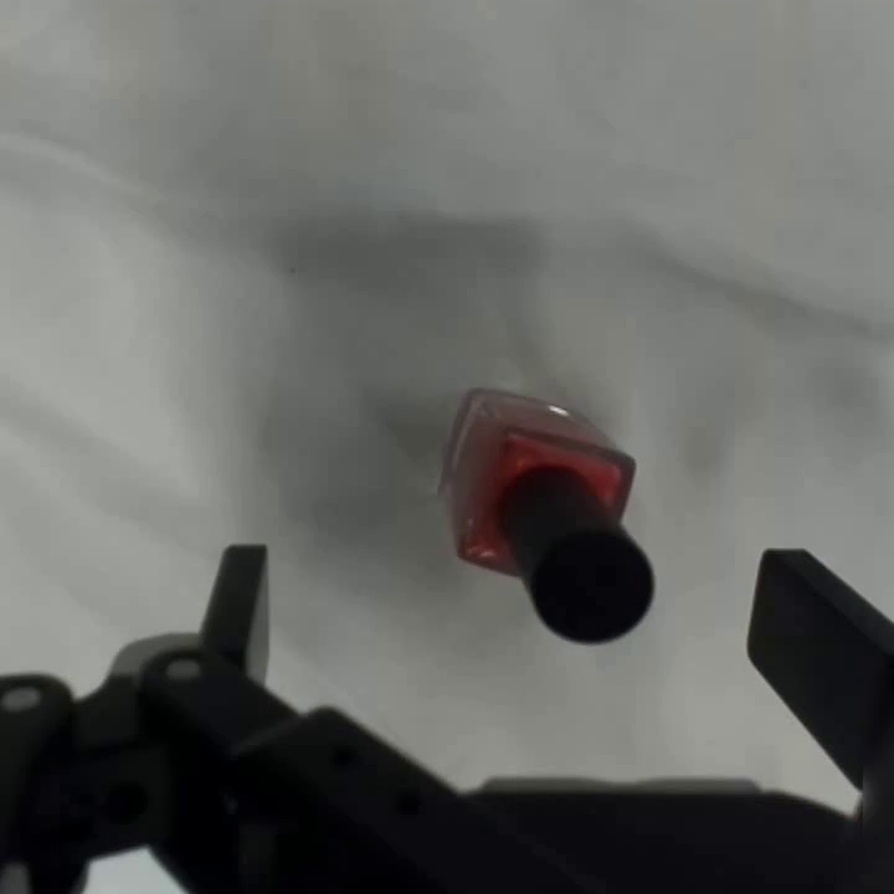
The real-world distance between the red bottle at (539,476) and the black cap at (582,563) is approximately three centimetres.
